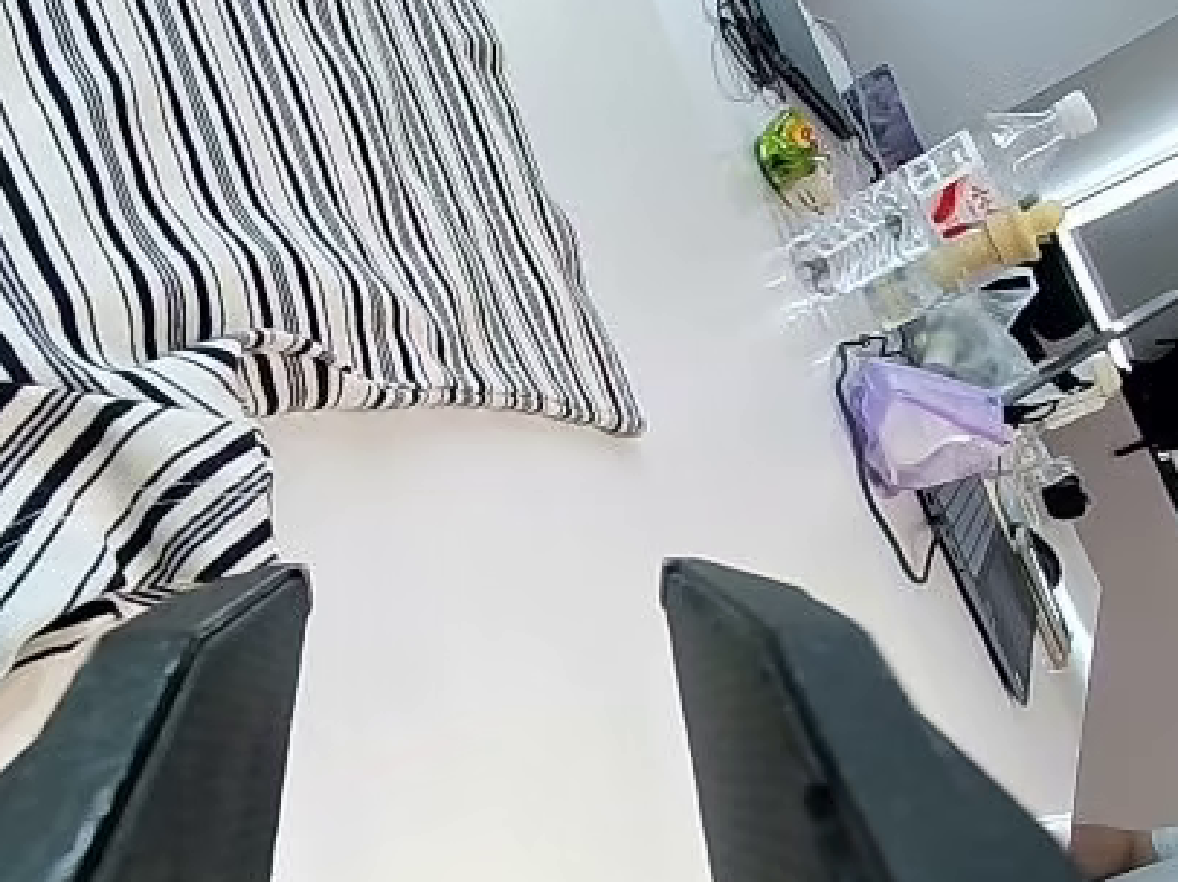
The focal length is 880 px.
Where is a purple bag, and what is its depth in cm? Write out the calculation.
Pixel: (924, 427)
Edge pixels: (855, 430), (998, 405)
Apparent span = √((998 − 855)² + (430 − 405)²) = 145 px
Real span ≈ 11.5 cm
Distance from the camera = focal length × real span / apparent span = 880 × 11.5 / 145 = 69.8 cm
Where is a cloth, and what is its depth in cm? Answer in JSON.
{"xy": [53, 132], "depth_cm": 20.0}
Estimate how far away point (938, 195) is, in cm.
67.9
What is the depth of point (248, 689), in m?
0.08
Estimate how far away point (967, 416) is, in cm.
67.6
